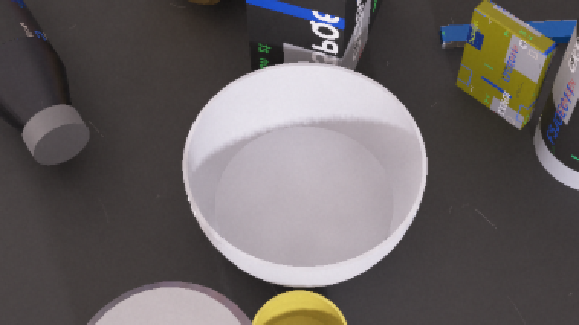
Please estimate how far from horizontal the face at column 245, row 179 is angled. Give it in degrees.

0°.

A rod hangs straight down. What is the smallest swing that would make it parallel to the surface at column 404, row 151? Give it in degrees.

14°.

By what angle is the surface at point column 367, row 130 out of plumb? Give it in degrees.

22°.

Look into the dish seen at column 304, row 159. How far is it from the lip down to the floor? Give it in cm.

4.0 cm.

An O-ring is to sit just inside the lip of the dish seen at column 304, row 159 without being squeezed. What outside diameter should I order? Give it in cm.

10.9 cm.

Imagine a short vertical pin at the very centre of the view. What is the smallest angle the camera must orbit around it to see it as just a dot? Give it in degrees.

31°.

